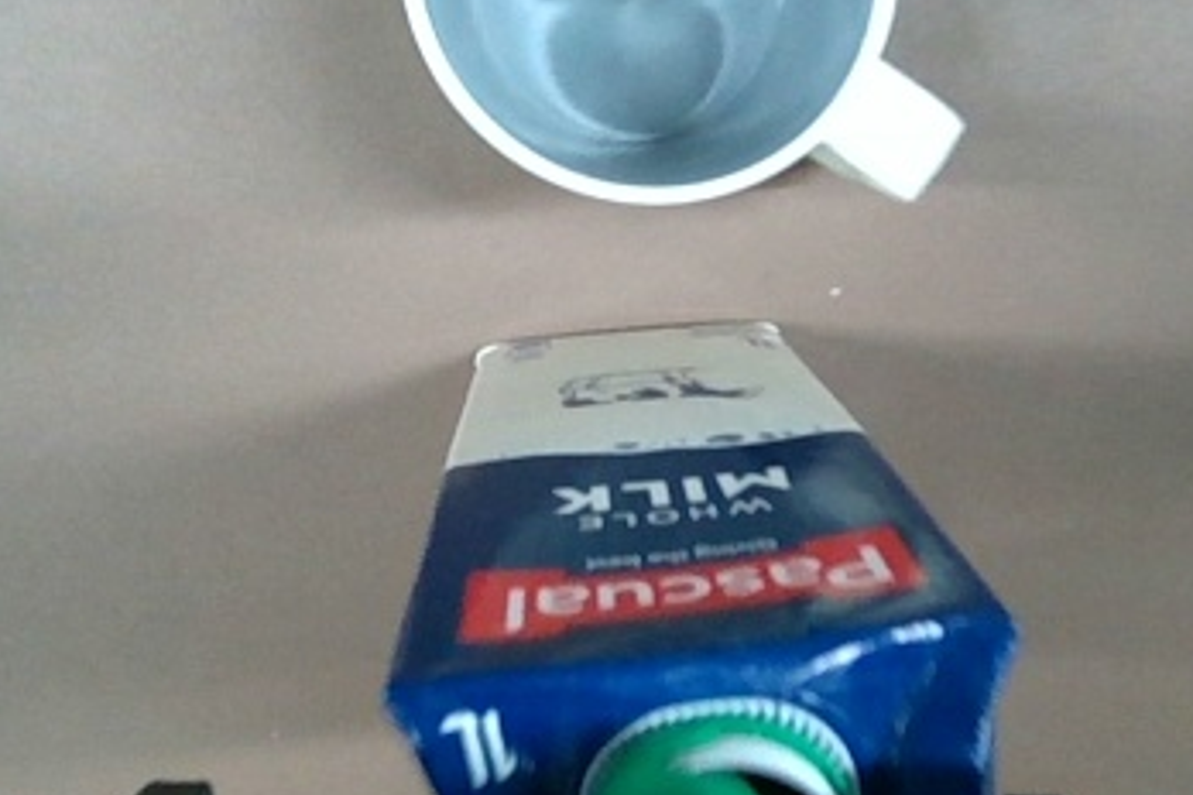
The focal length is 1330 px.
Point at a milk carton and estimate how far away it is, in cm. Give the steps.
Location: (701, 666)
Edge pixels: (420, 754), (989, 746)
Span in pixels = sqrt((989 - 420)^2 + (754 - 746)^2) = 569 px
True span ≈ 6.2 cm
Depth = focal length * true span / span in pixels = 1330 * 6.2 / 569 = 14.5 cm
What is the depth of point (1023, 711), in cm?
35.8
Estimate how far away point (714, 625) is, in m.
0.149
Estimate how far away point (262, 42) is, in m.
0.305
